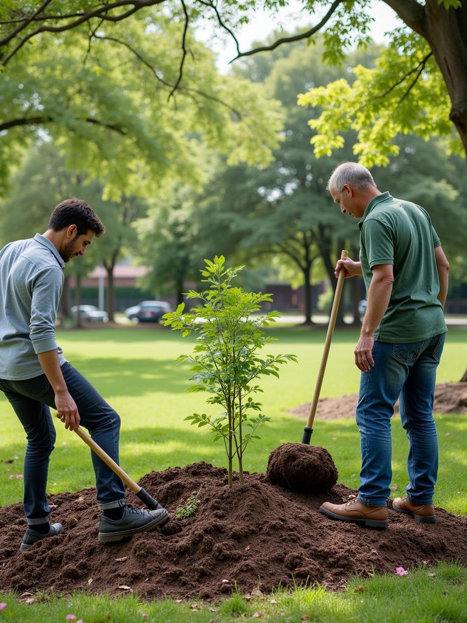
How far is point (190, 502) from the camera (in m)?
4.340
